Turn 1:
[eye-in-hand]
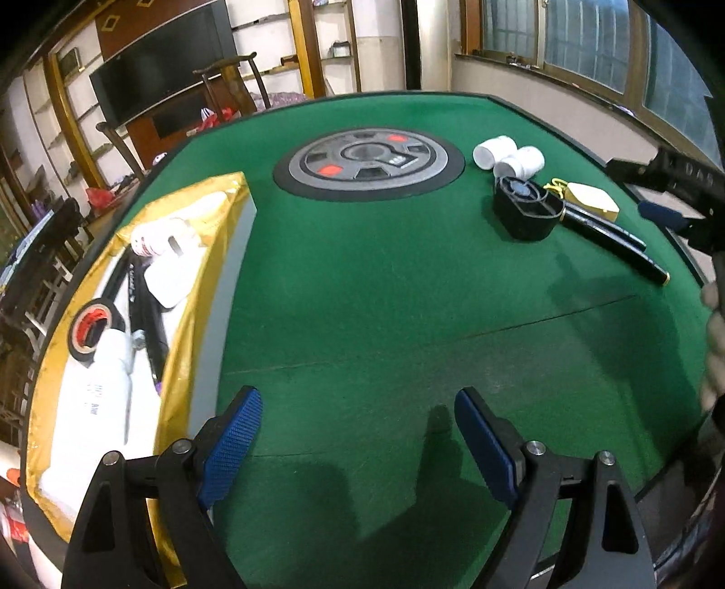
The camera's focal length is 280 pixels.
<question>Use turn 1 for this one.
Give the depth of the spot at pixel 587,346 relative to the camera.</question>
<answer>13.3 cm</answer>
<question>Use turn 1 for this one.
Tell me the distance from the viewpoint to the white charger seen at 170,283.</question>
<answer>16.4 cm</answer>
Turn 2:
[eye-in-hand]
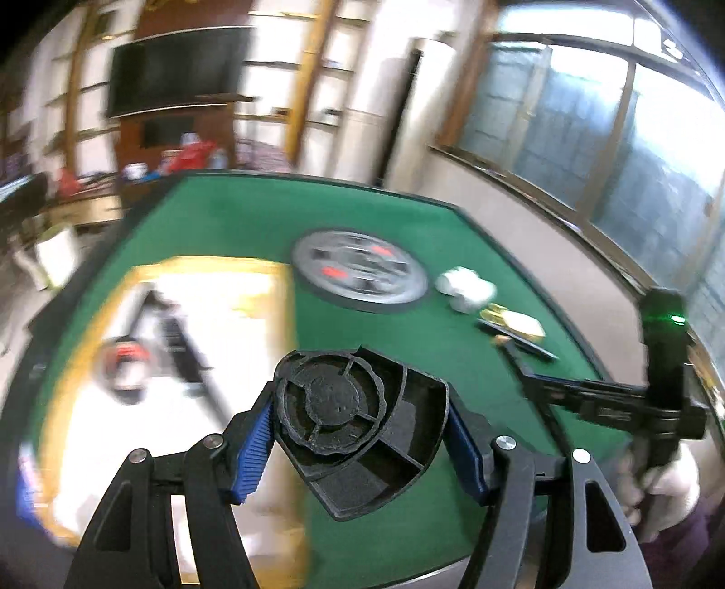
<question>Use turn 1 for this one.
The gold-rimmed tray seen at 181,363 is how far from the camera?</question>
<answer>10.0 cm</answer>
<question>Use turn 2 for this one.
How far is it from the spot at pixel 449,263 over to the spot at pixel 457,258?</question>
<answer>4.3 cm</answer>
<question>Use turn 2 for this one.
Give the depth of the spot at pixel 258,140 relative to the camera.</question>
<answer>182.2 cm</answer>
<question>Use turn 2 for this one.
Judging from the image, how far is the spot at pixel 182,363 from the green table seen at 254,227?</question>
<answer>29.5 cm</answer>
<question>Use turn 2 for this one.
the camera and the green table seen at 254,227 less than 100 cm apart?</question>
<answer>yes</answer>
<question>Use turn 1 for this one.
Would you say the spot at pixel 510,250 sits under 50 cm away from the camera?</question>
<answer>yes</answer>
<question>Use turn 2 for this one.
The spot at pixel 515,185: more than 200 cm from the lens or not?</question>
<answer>no</answer>
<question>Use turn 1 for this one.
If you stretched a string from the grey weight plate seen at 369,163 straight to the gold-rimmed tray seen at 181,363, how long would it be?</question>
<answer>27.0 cm</answer>
